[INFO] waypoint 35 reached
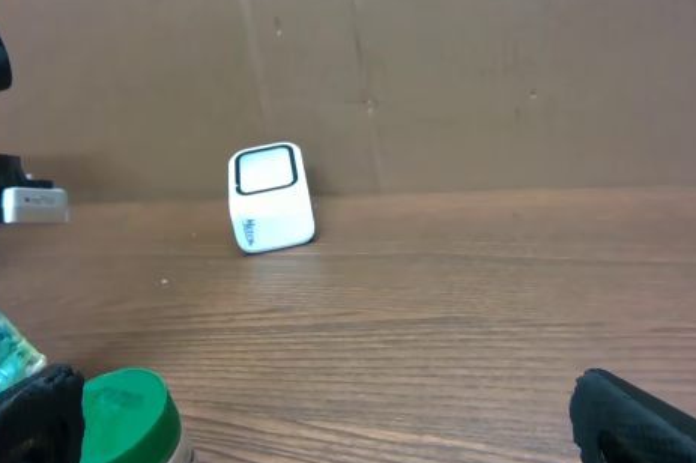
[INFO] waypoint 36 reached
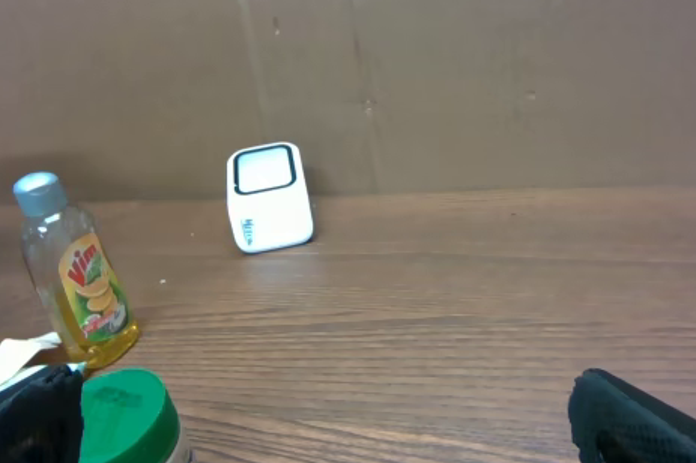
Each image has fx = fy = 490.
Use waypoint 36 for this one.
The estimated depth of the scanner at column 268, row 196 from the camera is 54.0 cm.
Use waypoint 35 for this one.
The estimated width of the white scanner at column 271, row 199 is 8.9 cm.
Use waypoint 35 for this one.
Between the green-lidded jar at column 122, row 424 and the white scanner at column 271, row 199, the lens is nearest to the green-lidded jar.
